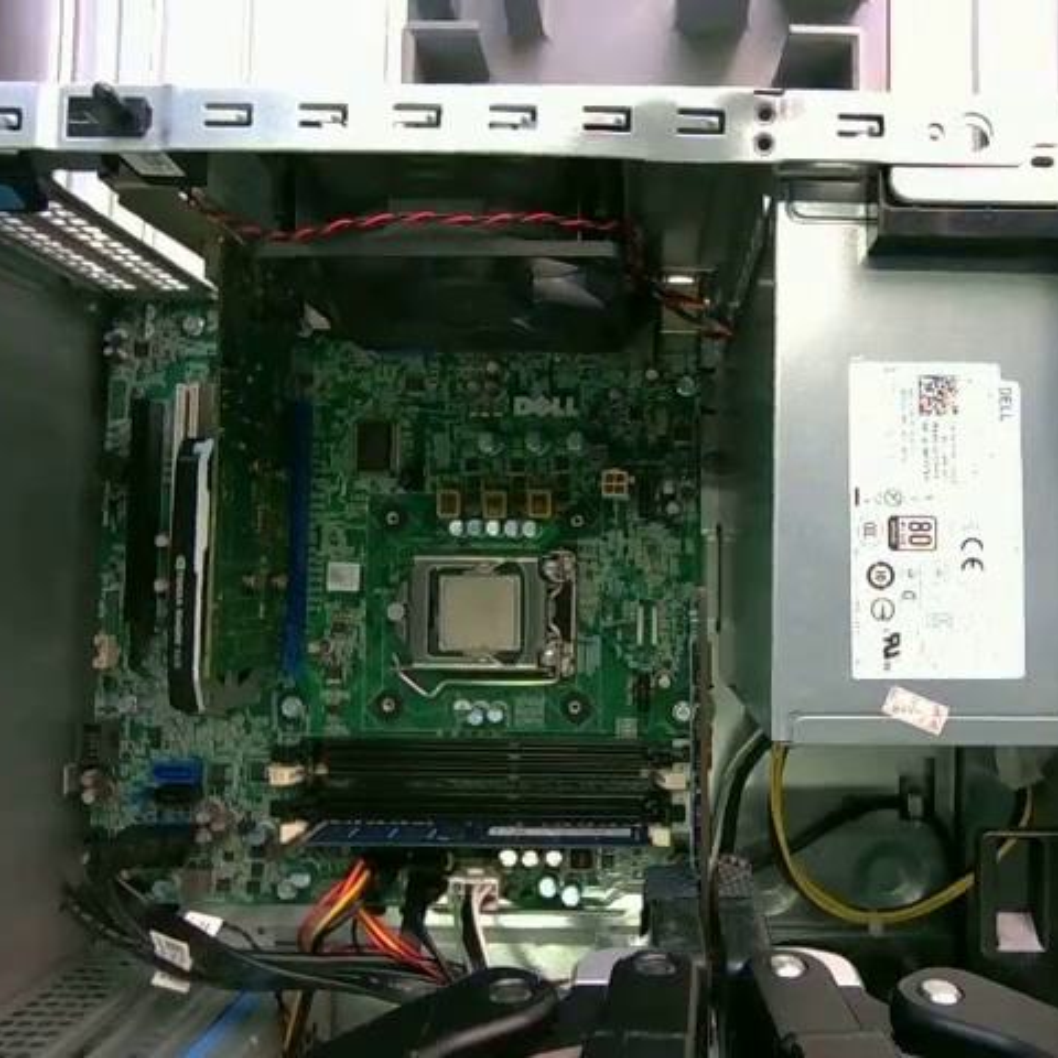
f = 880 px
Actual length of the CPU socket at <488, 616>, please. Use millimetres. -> 67mm
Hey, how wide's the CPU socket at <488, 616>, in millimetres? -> 46mm
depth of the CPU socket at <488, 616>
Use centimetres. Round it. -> 35cm
